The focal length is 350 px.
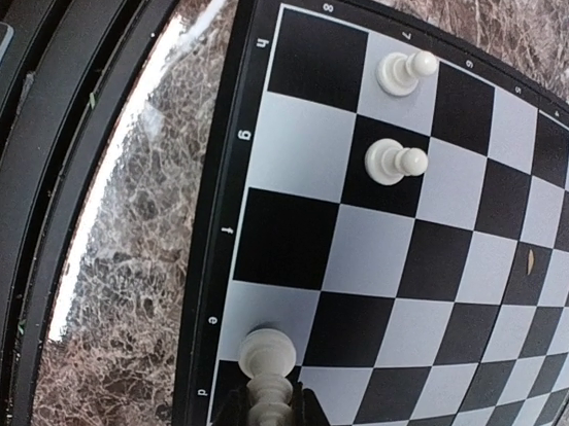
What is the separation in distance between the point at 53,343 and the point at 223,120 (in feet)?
0.379

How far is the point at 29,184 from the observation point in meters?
0.110

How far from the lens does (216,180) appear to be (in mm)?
109

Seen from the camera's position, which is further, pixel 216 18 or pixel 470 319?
pixel 470 319

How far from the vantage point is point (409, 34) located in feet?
0.382

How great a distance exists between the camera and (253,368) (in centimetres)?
10.3

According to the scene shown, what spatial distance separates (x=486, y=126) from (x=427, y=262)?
0.206 feet

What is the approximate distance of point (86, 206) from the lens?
11.7 centimetres

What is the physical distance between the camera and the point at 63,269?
118mm

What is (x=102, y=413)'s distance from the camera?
129 millimetres

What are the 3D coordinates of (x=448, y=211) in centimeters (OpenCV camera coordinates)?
(6.5, -0.1, 13.0)

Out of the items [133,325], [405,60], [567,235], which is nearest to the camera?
[405,60]

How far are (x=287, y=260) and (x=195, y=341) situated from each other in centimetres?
4.3

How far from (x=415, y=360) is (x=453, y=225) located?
0.060 metres

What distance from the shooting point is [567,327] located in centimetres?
16.3

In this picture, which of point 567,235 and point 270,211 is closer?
point 270,211

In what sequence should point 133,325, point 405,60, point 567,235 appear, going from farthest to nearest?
1. point 567,235
2. point 133,325
3. point 405,60

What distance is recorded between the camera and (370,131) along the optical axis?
11.8cm

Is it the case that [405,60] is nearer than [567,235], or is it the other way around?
[405,60]

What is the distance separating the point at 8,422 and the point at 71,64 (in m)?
0.175

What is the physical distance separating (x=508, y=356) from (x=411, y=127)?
5.26 inches

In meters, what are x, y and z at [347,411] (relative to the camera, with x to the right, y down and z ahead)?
(0.028, 0.085, 0.134)

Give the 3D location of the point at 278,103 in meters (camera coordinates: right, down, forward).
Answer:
(-0.002, -0.035, 0.110)
